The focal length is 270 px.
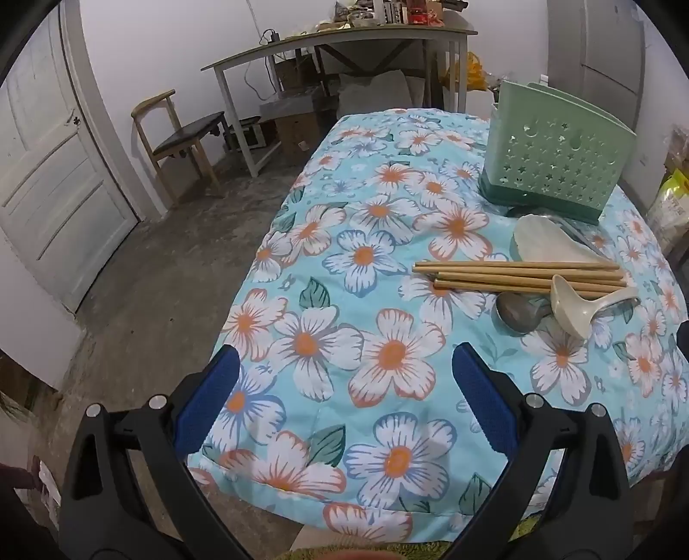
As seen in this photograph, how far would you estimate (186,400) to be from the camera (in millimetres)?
65

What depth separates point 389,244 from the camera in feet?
0.757

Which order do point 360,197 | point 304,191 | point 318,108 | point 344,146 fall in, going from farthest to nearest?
point 318,108
point 344,146
point 304,191
point 360,197

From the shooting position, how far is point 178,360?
0.721m

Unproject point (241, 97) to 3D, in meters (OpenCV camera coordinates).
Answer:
(-0.812, -1.369, 1.598)

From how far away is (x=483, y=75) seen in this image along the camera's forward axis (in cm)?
131.8

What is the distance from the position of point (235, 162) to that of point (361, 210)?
1.740 meters

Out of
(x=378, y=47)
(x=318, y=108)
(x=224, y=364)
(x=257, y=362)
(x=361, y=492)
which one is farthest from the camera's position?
(x=378, y=47)

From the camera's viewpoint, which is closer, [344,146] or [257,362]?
[257,362]

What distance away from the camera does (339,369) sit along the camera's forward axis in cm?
16.5

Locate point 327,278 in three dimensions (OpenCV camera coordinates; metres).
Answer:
(-0.014, 0.004, 0.205)

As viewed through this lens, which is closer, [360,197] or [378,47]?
[360,197]

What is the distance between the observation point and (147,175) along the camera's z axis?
1.151 meters

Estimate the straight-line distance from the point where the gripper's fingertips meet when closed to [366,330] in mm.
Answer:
50

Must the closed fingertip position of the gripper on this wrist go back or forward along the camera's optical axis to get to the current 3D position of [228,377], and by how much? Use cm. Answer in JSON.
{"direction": "back", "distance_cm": 3.6}

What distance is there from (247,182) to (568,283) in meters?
1.528

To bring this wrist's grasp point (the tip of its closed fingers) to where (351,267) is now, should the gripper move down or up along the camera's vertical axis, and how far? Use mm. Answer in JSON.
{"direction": "up", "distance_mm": 40}

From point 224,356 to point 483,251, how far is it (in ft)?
0.702

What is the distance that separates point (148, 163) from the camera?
1130 mm

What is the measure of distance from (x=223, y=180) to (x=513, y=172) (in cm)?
162.2

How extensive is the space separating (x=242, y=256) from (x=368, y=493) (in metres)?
0.988

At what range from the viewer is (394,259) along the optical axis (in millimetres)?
218

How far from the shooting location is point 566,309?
0.153m

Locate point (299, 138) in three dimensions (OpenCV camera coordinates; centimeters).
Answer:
(-25.4, -73.1, 127.8)

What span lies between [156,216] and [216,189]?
1.643ft

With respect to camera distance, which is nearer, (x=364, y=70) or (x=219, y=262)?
(x=219, y=262)

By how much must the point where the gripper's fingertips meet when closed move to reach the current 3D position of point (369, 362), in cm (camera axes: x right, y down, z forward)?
(1.5, 2.2, 3.5)
